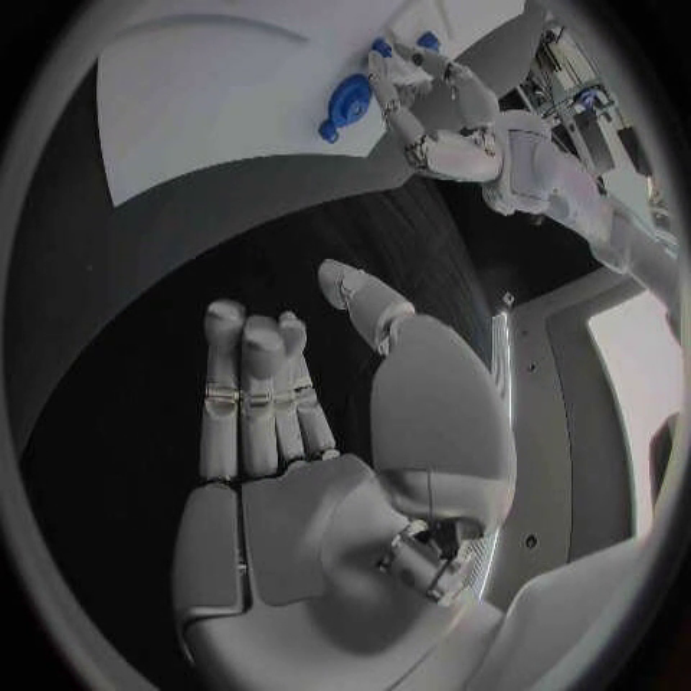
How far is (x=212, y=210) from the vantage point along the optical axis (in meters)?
0.188

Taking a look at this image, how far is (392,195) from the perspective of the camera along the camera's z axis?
1.333m

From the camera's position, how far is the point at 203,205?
169 mm

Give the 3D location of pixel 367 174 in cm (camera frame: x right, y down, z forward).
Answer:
(7.1, -34.8, 42.3)

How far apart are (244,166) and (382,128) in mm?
249

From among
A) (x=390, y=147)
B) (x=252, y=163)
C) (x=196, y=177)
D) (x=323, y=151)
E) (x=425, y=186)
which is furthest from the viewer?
(x=425, y=186)

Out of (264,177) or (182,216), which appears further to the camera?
(264,177)

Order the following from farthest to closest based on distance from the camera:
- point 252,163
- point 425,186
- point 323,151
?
point 425,186 > point 323,151 > point 252,163

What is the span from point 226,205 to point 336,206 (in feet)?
2.767

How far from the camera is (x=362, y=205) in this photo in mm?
1069

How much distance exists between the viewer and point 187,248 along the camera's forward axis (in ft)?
0.663

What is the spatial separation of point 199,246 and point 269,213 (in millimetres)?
130

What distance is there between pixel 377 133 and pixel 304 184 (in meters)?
0.153

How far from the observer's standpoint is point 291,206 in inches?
12.95

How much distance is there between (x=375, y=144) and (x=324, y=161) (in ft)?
0.389

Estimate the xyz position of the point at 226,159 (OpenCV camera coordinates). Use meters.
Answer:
(-0.112, -0.147, 0.140)

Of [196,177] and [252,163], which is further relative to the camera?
[252,163]

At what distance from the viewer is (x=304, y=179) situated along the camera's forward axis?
10.93 inches

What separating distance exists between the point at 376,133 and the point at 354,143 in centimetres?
4.9

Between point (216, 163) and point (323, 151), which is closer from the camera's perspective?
point (216, 163)

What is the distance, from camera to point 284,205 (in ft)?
1.003

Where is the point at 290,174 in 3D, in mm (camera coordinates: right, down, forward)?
(-74, -203, 243)

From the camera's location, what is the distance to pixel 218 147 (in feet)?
0.398
